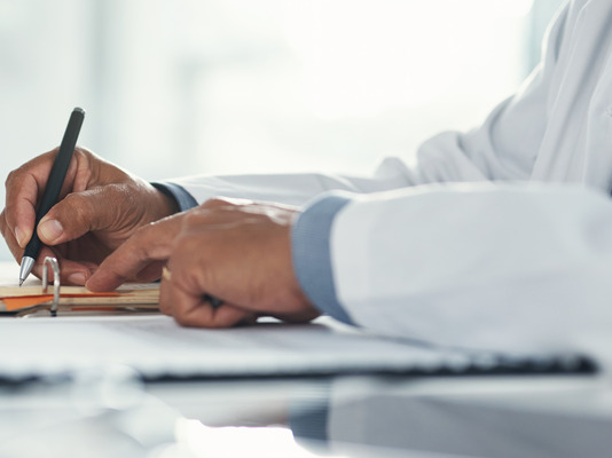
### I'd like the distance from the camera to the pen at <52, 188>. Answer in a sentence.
In this image, the depth of the pen at <52, 188> is roughly 86.8 cm.

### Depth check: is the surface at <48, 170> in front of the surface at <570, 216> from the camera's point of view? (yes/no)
no

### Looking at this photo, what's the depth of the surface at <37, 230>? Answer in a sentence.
Relative to the camera, the surface at <37, 230> sits at a depth of 83.0 cm.

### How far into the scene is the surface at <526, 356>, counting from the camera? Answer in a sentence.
From the lens, the surface at <526, 356> is about 53.0 cm away.

